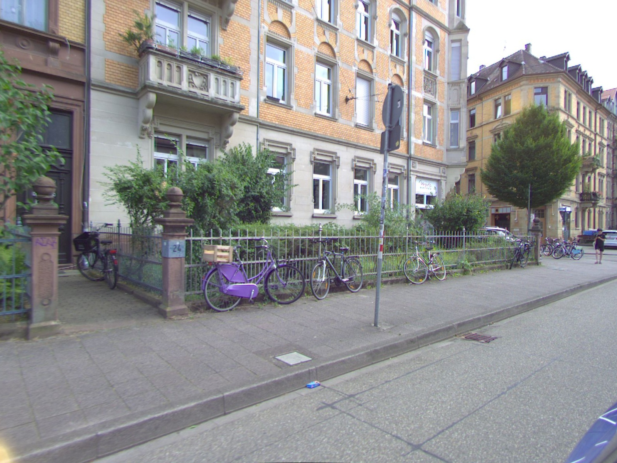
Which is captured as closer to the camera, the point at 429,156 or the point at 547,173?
the point at 429,156

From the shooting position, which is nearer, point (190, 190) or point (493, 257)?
point (190, 190)

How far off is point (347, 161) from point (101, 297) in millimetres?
12183

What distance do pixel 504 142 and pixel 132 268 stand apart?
80.0 ft

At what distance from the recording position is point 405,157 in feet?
64.4

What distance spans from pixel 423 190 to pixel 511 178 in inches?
251

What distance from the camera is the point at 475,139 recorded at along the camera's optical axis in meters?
42.8

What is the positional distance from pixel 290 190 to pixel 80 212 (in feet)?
23.9

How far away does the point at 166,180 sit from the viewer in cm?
817

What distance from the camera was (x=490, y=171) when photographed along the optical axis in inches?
959

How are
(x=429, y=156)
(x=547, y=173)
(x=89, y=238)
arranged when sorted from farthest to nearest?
(x=547, y=173)
(x=429, y=156)
(x=89, y=238)

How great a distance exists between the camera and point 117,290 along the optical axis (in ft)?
23.5

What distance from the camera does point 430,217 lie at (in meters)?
17.4

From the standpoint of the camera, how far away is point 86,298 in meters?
6.50

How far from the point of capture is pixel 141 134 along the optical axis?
10.9m

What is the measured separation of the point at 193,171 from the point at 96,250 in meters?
3.02

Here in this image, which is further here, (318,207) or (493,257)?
(318,207)

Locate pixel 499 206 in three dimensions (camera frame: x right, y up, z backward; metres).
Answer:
(19.37, 2.46, -39.03)

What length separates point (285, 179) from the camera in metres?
15.0

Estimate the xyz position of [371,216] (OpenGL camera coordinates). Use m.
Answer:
(1.59, 0.36, -9.77)

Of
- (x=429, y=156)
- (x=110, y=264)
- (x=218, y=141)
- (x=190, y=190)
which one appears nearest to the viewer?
(x=190, y=190)

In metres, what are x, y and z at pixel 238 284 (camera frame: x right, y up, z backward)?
(-1.13, -0.82, -6.13)

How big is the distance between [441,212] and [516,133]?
10571 mm
